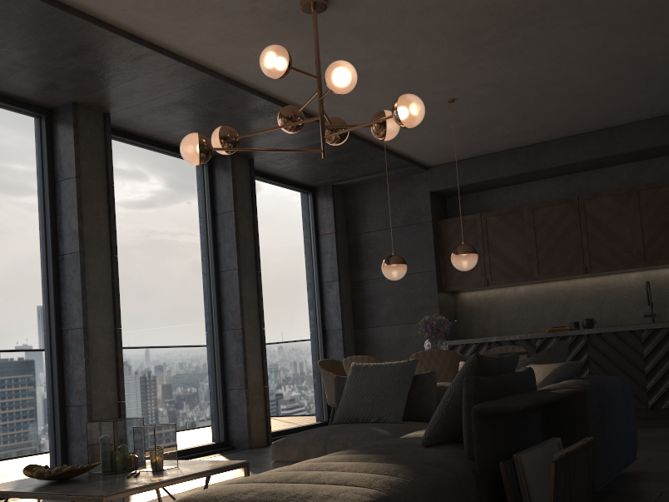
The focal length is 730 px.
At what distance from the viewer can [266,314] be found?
8224 millimetres

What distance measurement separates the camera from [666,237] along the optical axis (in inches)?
296

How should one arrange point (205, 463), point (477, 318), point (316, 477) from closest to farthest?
point (316, 477) < point (205, 463) < point (477, 318)

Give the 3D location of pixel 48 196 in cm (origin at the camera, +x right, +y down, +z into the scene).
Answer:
(-228, -43, 601)

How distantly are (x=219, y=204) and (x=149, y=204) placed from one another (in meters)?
0.87

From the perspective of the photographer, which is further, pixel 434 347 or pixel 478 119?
pixel 478 119

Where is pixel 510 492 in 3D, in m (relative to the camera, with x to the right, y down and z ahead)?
(0.68, 0.94, 2.77)

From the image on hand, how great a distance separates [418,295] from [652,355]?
8.98ft

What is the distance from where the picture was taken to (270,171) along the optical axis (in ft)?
27.8

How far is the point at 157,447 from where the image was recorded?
357 cm

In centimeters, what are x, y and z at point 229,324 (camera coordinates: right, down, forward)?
(-107, 74, 745)

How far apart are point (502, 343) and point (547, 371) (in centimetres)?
414

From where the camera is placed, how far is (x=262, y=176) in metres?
8.47

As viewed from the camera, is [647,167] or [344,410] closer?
[344,410]

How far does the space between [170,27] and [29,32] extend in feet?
2.85

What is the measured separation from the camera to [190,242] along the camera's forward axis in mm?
7372

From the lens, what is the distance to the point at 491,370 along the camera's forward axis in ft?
10.7

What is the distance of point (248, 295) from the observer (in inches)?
298

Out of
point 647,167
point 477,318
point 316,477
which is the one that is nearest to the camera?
point 316,477

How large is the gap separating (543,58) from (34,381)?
15.4ft

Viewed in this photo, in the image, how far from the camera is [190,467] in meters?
3.61

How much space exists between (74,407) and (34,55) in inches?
102

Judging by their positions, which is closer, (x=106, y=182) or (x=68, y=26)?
(x=68, y=26)
